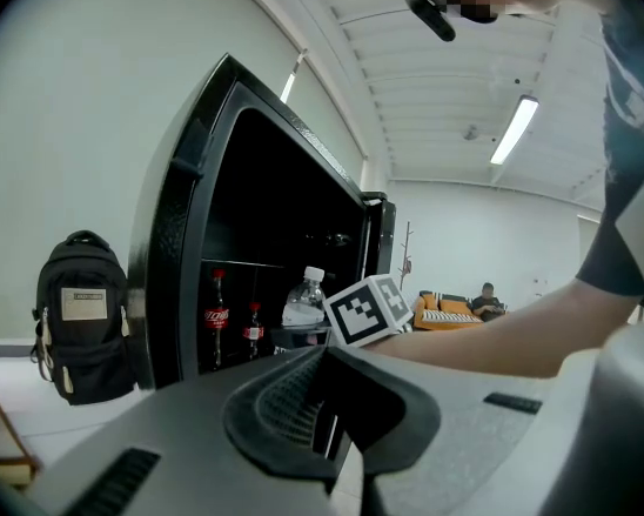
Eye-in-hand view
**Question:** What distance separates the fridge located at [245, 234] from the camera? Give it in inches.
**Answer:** Maybe 19.1in.

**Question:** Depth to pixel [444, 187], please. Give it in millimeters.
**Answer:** Looks like 2821mm.

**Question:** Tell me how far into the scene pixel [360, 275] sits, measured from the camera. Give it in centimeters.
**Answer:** Roughly 39.2cm.

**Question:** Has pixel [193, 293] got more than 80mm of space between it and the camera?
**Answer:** yes

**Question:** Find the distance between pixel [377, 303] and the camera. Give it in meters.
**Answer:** Around 0.173m.

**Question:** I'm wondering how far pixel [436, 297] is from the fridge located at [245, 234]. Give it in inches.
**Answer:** Somewhere around 127.5in.

